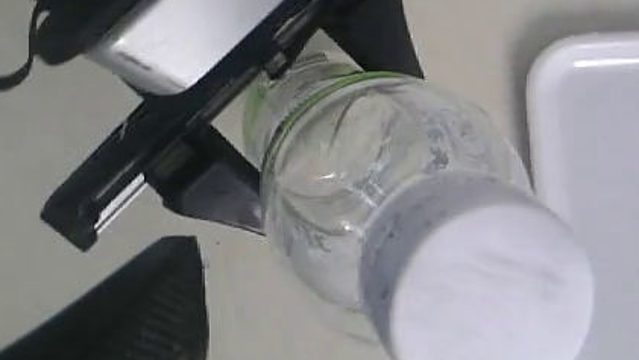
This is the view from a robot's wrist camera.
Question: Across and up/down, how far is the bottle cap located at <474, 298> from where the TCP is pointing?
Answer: 0.007 m right, 0.005 m down

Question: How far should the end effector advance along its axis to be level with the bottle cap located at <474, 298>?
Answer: 0.005 m

